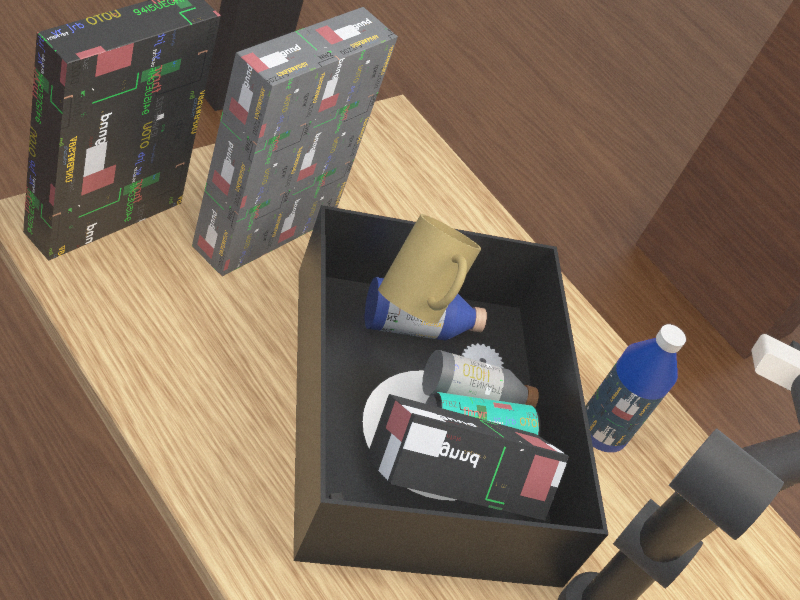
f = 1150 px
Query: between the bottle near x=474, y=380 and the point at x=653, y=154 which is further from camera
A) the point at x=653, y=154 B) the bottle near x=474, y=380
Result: A) the point at x=653, y=154
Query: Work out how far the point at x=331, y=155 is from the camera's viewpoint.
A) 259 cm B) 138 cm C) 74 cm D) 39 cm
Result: B) 138 cm
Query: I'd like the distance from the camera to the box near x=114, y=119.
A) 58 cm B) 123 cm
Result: B) 123 cm
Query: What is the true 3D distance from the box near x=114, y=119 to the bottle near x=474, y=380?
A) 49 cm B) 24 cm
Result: A) 49 cm
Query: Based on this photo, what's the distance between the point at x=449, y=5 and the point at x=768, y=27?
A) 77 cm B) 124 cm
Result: B) 124 cm
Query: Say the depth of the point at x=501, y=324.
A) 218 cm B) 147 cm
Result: B) 147 cm
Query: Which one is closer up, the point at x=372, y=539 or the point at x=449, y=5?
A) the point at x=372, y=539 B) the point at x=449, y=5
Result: A) the point at x=372, y=539
